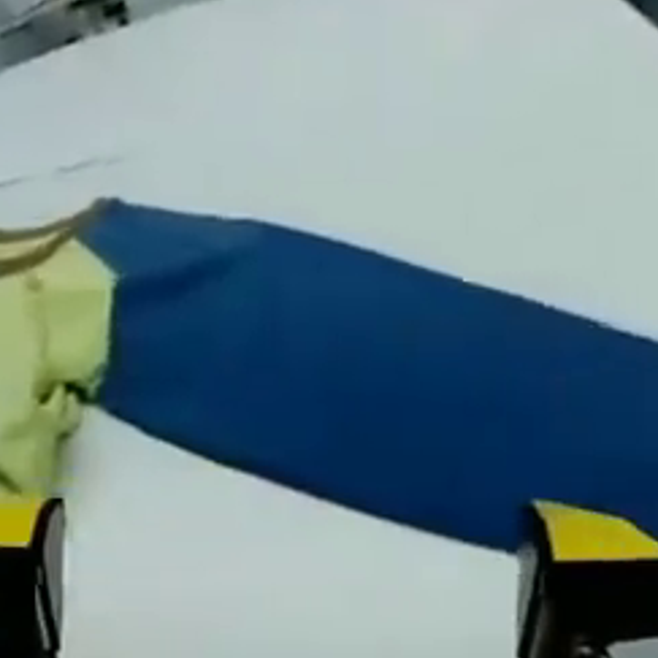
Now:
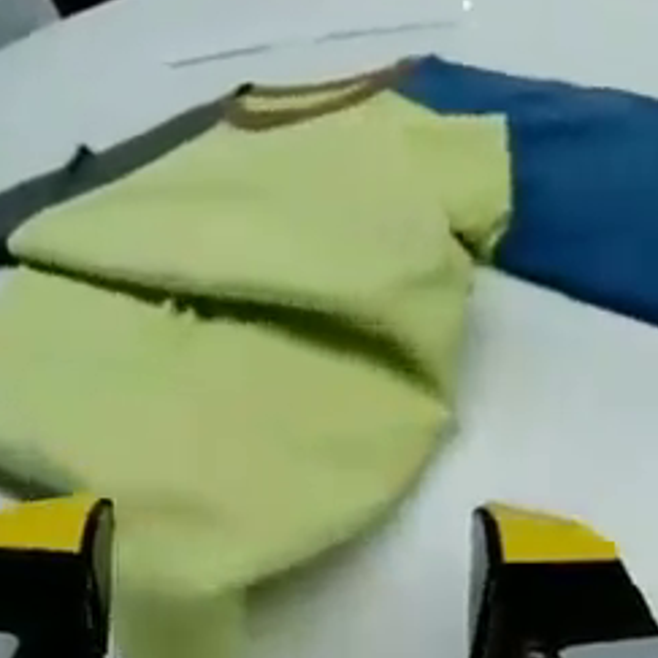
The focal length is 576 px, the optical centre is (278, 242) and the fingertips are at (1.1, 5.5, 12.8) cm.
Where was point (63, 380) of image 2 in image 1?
out of view
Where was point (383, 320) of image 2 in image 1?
out of view
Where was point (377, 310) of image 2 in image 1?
out of view
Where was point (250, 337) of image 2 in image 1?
out of view
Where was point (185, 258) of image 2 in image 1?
out of view
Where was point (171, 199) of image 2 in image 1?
out of view
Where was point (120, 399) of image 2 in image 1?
out of view
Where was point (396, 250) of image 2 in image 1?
[7, 405]
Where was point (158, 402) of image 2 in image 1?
out of view
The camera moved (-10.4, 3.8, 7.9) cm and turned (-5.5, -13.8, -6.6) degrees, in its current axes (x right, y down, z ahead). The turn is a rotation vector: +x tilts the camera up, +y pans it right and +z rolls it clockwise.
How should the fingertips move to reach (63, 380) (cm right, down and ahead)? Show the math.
In image 1: out of view, so can't triangulate
Depth by eye ≈ 21.3 cm
Right of the camera ≈ -8.6 cm
Down from the camera ≈ 5.5 cm
From the fingertips = (right, down, depth) - fingertips = (-8.6, 5.5, 21.3) - (1.1, 5.5, 12.8) = (-9.7, 0.0, 8.5) cm
Would closing now pinch that exact spot? no
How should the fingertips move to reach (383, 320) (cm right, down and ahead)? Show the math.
In image 1: out of view, so can't triangulate
Depth by eye ≈ 16.1 cm
Right of the camera = (x - centre x) × depth / focal length = (383 - 278) × 16.1 / 576 = 2.9 cm
Down from the camera = (y - centre y) × depth / focal length = (320 - 242) × 16.1 / 576 = 2.2 cm
From the fingertips = (right, down, depth) - fingertips = (2.9, 2.2, 16.1) - (1.1, 5.5, 12.8) = (1.8, -3.3, 3.3) cm
Would closing now pinch that exact spot? no
